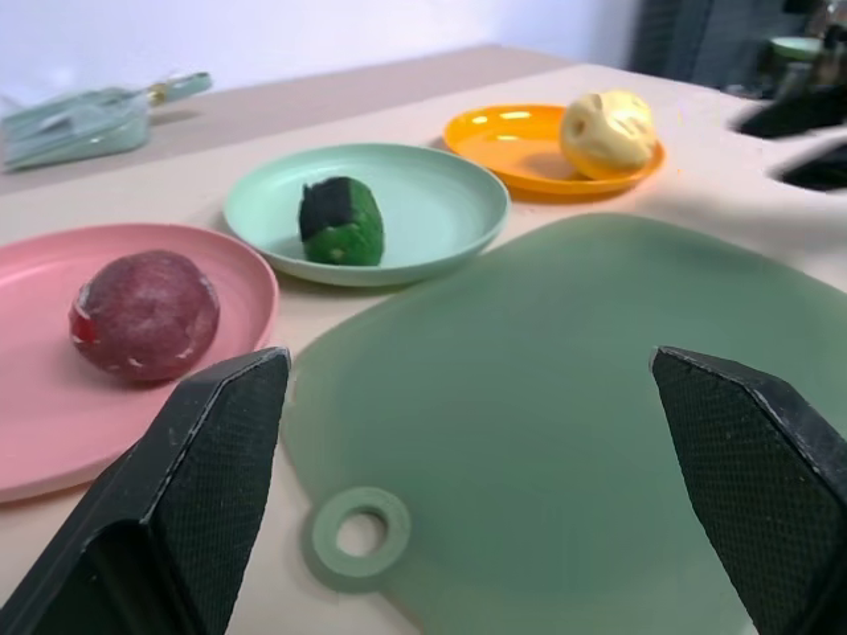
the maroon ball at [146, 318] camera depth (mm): 220
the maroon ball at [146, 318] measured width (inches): 2.4
